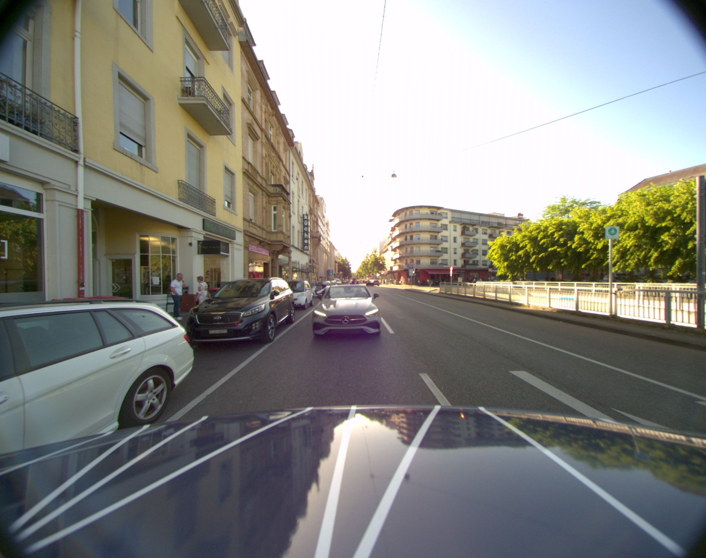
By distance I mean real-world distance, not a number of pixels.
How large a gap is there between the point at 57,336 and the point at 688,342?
37.6 feet

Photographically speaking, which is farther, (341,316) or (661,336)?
(661,336)

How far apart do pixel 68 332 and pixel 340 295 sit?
6822mm

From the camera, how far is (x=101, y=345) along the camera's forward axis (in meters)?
2.47

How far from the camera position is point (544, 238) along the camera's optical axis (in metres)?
24.6

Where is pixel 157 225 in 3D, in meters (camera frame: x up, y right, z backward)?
(2.20, -7.64, -9.63)

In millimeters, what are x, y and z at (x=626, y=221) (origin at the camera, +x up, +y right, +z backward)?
(4371, 19710, -17939)

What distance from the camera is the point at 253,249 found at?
1665cm

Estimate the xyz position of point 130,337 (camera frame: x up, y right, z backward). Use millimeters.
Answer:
(-626, -2498, -2770)

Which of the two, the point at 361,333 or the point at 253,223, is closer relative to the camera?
the point at 361,333

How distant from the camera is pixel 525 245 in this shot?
1038 inches

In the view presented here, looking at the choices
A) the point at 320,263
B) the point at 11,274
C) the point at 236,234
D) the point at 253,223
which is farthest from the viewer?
the point at 320,263

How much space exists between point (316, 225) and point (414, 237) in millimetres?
23882

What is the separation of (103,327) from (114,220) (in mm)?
9731

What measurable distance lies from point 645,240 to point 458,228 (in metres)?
46.1

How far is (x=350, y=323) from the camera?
6.28m

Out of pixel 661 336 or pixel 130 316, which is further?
pixel 661 336

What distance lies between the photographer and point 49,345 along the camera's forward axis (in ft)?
6.88

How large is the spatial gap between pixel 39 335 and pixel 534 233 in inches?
1251

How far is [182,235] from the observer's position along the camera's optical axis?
1030 centimetres

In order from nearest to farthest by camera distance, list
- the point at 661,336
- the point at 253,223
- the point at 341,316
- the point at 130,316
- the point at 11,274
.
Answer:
the point at 130,316 → the point at 341,316 → the point at 661,336 → the point at 11,274 → the point at 253,223

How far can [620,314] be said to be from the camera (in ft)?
37.7

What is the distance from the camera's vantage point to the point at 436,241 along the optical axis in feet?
185
